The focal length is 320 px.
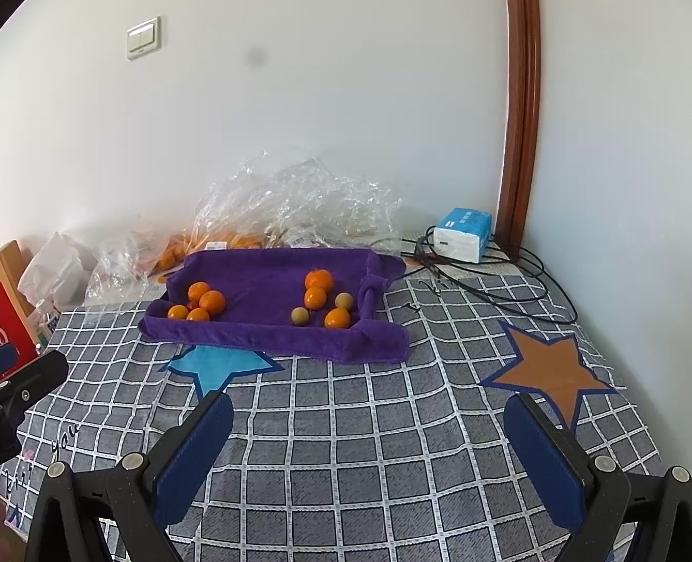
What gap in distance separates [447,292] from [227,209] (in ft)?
1.494

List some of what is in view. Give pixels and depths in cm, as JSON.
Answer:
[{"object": "purple towel", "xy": [270, 336], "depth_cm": 37.6}]

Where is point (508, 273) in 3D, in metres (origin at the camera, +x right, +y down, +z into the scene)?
(0.294, -0.017, 0.526)

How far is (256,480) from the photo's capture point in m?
0.239

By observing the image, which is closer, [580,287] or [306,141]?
[580,287]

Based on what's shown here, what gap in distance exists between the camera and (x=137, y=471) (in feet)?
0.187

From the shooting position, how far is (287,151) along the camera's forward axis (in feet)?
1.986

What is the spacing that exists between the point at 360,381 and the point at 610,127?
52.5 centimetres

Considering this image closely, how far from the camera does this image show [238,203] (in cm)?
61.3

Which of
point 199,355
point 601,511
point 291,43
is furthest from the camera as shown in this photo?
point 291,43

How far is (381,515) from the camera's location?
21.1 centimetres

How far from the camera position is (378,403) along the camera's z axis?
1.033ft

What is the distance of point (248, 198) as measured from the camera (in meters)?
0.612

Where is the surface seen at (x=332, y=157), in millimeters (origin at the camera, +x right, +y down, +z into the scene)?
(-29, -252, 618)

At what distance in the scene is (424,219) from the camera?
691mm

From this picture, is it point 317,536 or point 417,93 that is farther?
point 417,93

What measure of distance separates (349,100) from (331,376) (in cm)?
51.1

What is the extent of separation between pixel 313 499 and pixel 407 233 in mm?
556
